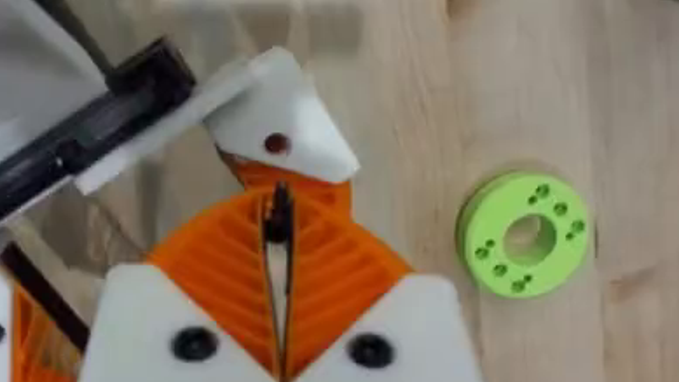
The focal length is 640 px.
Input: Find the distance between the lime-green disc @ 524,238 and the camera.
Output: 47 centimeters.
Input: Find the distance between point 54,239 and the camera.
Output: 40 centimeters.
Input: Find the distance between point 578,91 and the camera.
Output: 45 centimeters.
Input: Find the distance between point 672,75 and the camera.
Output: 46 centimeters.
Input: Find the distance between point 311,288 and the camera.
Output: 17 centimeters.
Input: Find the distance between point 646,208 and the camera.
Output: 49 centimeters.
